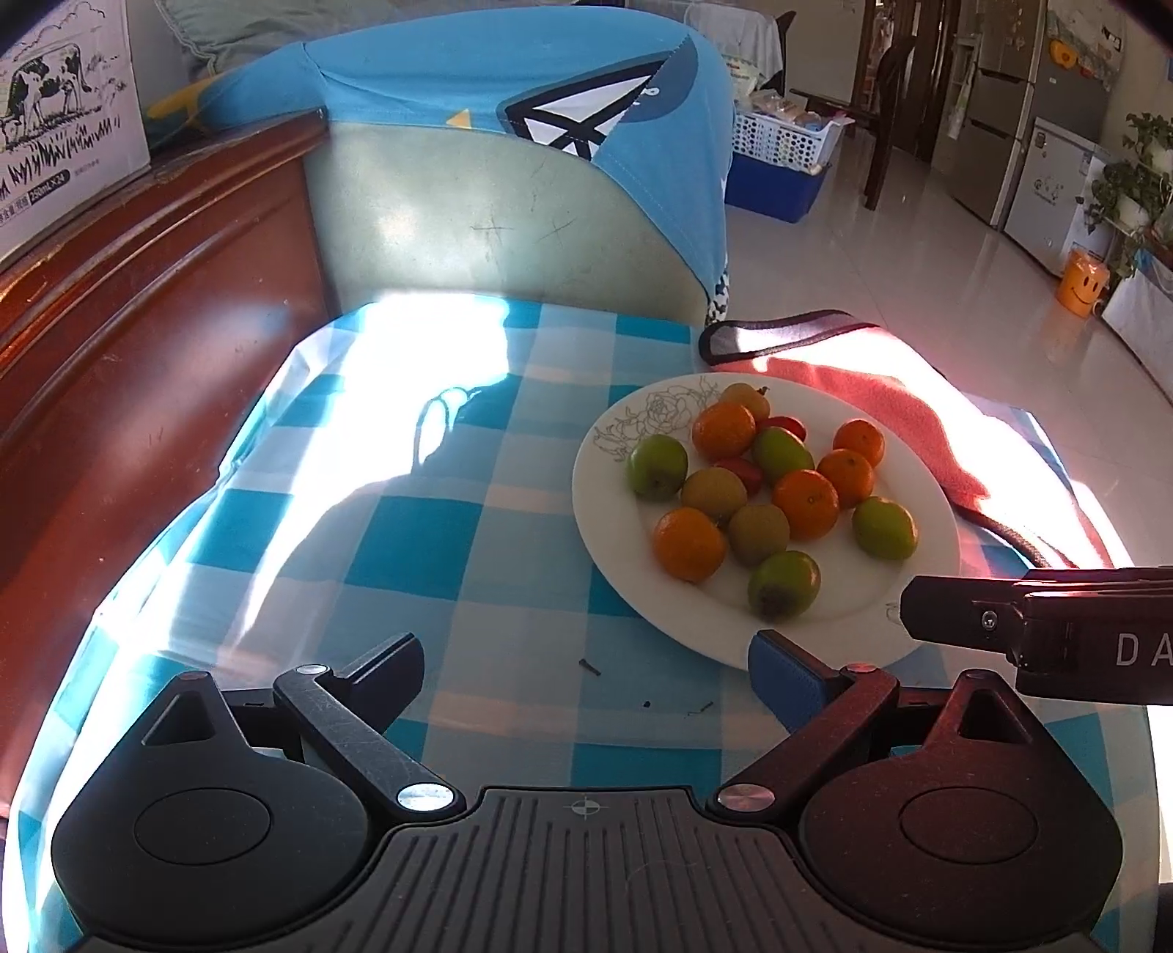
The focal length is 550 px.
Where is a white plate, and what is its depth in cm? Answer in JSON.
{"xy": [852, 623], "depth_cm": 21.3}
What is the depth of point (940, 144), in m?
2.503
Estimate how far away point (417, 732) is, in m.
0.189
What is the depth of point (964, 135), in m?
2.053
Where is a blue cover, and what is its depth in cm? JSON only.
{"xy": [543, 74], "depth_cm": 27.0}
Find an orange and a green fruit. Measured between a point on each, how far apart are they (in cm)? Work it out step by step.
Orange: pixel (686, 541), depth ≈ 22.1 cm
Green fruit: pixel (657, 465), depth ≈ 25.2 cm
Offset in the image plane ≈ 3.4 cm
Depth offset = 25.2 − 22.1 = 3.1 cm
Total distance = √(offset in the image plane² + depth offset²) = √(3.4² + 3.1²) = 4.6 cm
